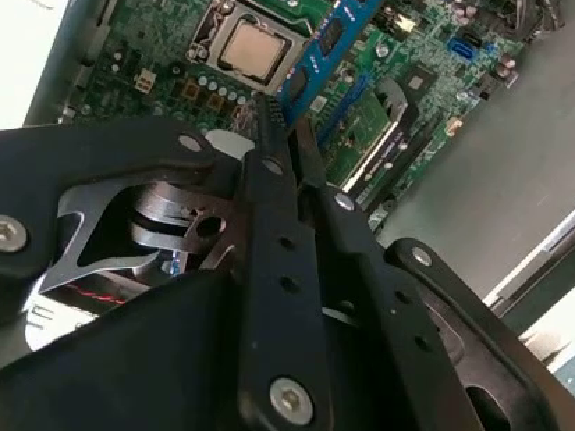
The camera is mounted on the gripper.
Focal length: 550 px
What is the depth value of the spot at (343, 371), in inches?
3.4 in or so.
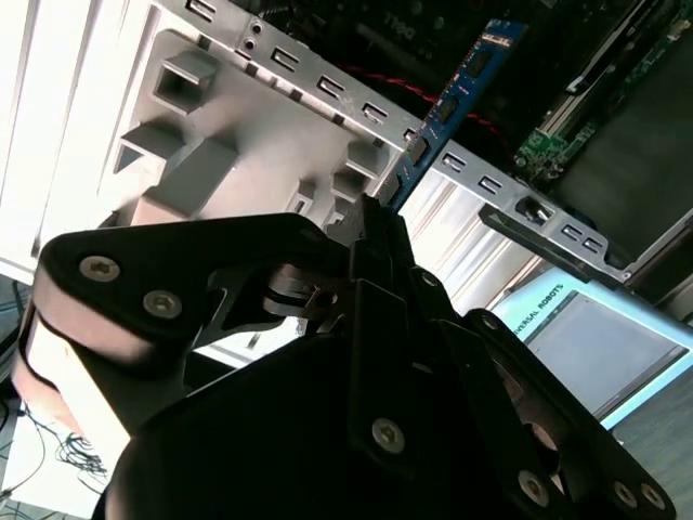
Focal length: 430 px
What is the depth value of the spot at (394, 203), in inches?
6.4 in or so.
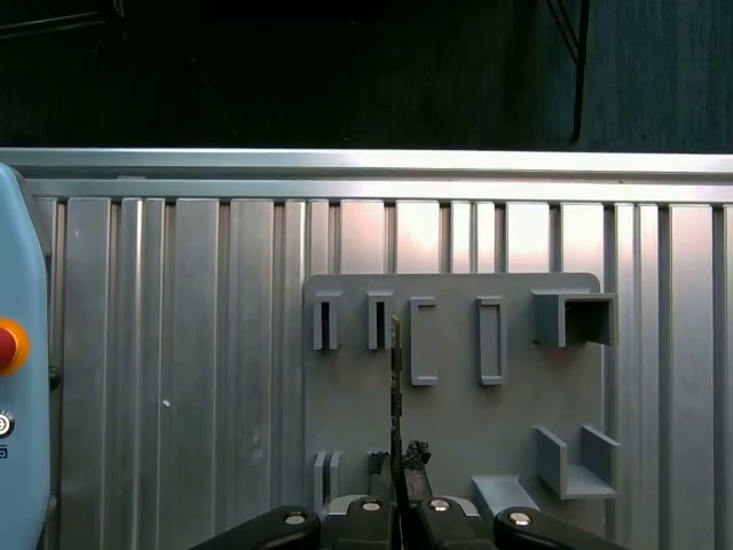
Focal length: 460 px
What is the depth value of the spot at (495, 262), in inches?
12.8 in or so.
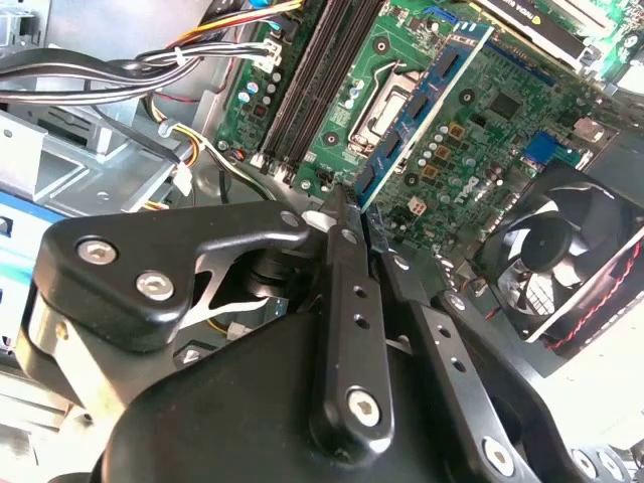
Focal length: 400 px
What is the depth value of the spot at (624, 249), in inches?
7.7 in or so.
